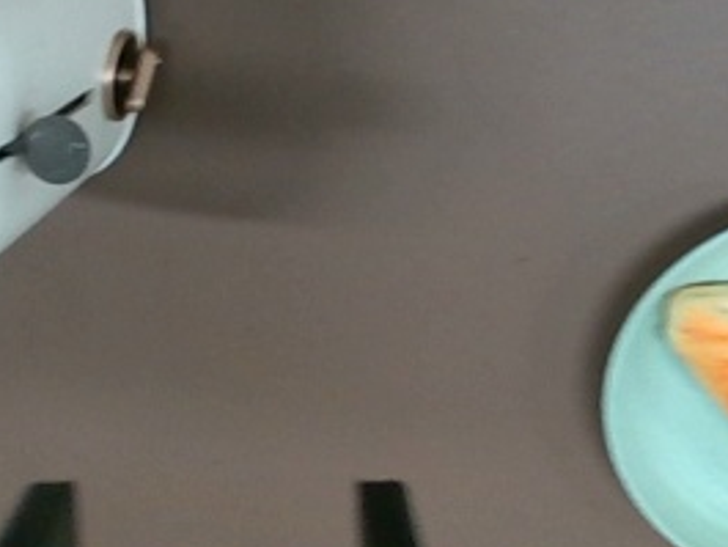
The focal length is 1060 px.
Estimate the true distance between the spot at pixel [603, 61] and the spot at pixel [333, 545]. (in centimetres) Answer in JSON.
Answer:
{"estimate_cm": 29.2}
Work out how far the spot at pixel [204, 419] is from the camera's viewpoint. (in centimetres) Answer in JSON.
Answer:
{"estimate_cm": 56.0}
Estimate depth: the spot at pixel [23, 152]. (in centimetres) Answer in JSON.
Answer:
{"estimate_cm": 35.7}
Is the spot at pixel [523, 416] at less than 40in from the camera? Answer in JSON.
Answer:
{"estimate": true}
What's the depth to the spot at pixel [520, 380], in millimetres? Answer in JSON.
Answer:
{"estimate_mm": 521}
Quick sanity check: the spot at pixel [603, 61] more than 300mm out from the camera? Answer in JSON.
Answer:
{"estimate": true}
